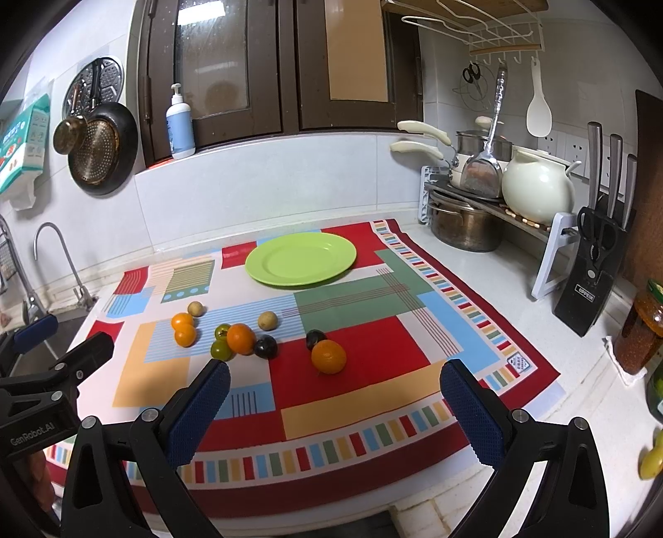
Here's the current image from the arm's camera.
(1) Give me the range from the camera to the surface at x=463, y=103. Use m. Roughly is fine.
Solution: It's about 0.49 m away.
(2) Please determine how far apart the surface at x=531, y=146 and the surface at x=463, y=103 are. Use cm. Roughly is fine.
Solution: Approximately 22 cm.
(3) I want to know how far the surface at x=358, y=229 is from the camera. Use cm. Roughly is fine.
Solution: Roughly 60 cm.
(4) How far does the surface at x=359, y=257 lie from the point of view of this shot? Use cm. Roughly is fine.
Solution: 51 cm, roughly.
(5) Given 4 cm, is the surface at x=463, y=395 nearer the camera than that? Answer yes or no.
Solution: no
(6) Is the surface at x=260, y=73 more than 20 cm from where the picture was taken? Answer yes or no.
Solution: yes
